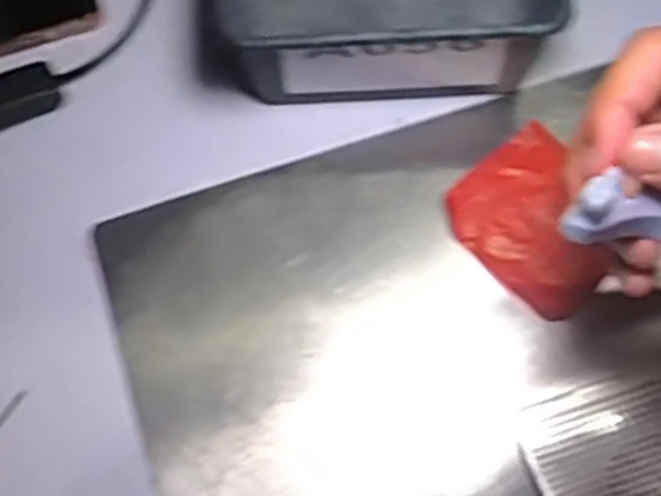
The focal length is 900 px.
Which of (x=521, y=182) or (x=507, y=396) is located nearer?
(x=507, y=396)

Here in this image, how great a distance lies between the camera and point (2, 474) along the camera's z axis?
1.238 ft

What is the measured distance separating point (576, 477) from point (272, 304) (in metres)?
0.148

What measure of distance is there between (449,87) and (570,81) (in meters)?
0.058

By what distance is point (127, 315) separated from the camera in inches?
16.06

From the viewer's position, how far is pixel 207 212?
1.407 feet

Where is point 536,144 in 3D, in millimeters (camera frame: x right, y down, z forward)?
(97, -49, 432)

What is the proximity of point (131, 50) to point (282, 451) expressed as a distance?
21.8 cm

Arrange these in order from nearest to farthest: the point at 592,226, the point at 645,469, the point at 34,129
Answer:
the point at 592,226, the point at 645,469, the point at 34,129

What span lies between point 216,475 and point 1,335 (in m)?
0.120

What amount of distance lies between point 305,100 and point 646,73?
0.187 meters

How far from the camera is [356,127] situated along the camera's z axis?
443 millimetres

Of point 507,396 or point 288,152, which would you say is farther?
point 288,152

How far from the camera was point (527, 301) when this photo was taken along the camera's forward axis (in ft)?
1.321

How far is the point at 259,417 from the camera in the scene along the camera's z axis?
1.260 ft

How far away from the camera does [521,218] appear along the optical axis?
1.376ft

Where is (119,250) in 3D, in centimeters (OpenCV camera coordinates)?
(-10.0, 0.1, 42.2)

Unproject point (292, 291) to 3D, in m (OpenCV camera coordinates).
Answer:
(-0.017, 0.020, 0.408)

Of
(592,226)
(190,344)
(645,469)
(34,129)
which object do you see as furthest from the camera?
(34,129)

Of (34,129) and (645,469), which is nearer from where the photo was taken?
(645,469)

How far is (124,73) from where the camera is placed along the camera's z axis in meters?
0.448

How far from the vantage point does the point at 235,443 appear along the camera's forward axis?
0.380 m

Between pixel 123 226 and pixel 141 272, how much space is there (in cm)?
2.5
